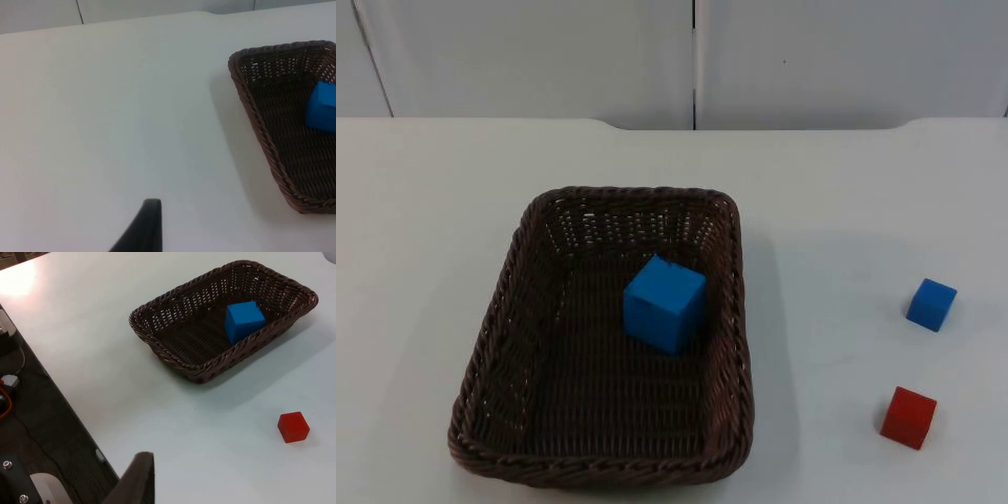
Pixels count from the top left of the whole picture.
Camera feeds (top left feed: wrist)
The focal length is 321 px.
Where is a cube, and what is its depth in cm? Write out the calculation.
Location: (321, 108)
Endpoints: (320, 81), (320, 129)
Apparent span = 129 - 81 = 48 px
Real span ≈ 7.2 cm
Depth = focal length · real span / apparent span = 321 · 7.2 / 48 = 48.2 cm
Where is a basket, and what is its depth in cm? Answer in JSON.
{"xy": [283, 48], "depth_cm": 53.8}
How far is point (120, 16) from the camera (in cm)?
73.2
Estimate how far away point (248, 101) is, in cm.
45.9
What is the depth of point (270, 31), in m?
0.69
